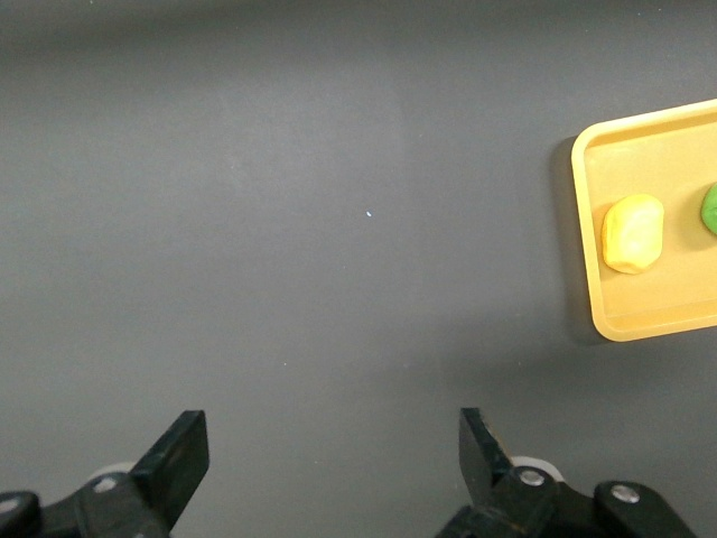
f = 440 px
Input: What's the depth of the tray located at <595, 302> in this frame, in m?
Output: 0.523 meters
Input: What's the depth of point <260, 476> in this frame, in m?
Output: 0.602 meters
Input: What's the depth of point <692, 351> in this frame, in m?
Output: 0.556 meters
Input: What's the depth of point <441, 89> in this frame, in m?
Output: 0.526 meters
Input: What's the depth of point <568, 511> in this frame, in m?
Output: 0.099 meters
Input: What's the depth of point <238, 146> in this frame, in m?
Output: 0.544 meters
